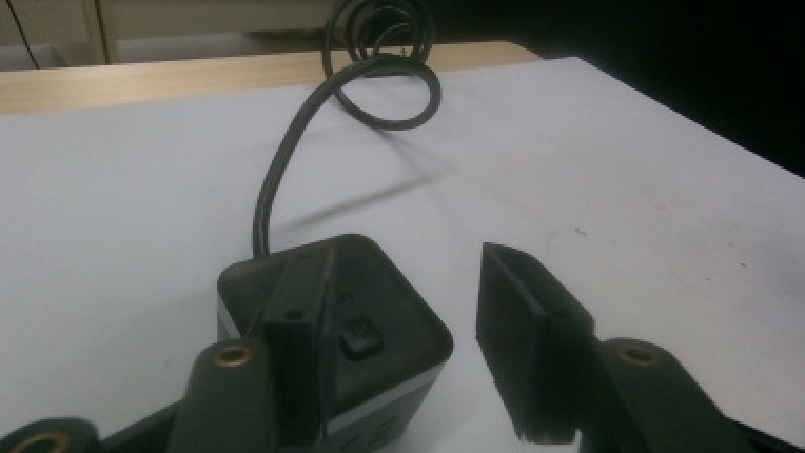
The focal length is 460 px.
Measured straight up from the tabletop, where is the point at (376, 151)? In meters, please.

0.000 m

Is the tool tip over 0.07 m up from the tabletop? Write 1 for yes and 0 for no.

1

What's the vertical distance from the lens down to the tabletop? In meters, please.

0.169 m

